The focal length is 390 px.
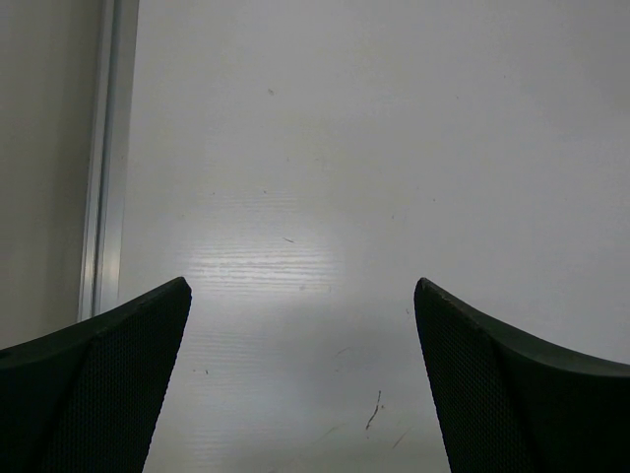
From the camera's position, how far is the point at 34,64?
399mm

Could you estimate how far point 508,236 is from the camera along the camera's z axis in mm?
422

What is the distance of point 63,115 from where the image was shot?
0.42 metres

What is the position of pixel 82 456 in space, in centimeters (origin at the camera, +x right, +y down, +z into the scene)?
(-5.0, 4.6, 8.2)

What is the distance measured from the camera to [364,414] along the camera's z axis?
0.39 metres

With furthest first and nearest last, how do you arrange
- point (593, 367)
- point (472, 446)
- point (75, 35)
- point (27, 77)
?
1. point (75, 35)
2. point (27, 77)
3. point (472, 446)
4. point (593, 367)

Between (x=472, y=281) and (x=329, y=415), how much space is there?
20.4 cm

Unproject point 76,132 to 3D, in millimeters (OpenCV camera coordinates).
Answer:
(-262, -118, 420)

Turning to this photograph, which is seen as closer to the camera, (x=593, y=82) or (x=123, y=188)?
(x=123, y=188)

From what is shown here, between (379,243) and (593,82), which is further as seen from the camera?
(593,82)

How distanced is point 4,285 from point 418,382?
0.42 meters

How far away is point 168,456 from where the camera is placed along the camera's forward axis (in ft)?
1.23

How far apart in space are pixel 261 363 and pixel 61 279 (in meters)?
0.23

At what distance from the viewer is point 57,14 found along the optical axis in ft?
1.38

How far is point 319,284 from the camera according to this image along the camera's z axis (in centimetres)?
40.5

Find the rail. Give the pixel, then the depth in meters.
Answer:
[103,168], 0.420 meters

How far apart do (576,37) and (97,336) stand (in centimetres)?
59.0

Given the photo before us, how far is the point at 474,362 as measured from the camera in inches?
3.56
